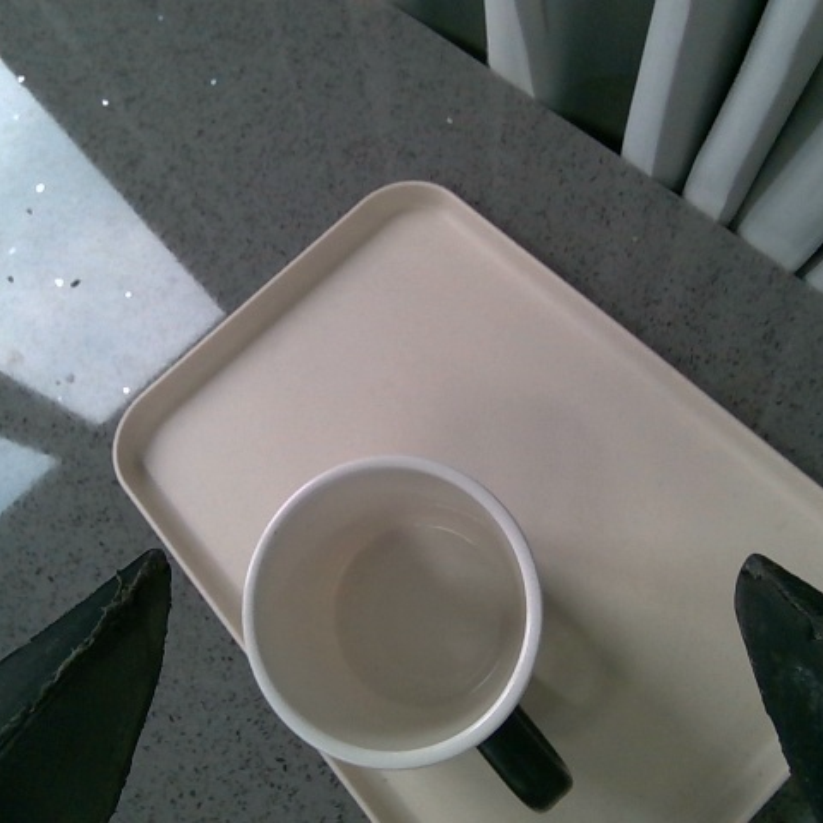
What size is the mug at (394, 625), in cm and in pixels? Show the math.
Physical span ≈ 9.4 cm
Edges: (367, 460), (417, 764)
Span in the image = √((417 - 367)² + (764 - 460)²) = 308 px
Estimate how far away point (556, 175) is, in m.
0.364
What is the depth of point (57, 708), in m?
0.070
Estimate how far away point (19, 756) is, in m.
0.065
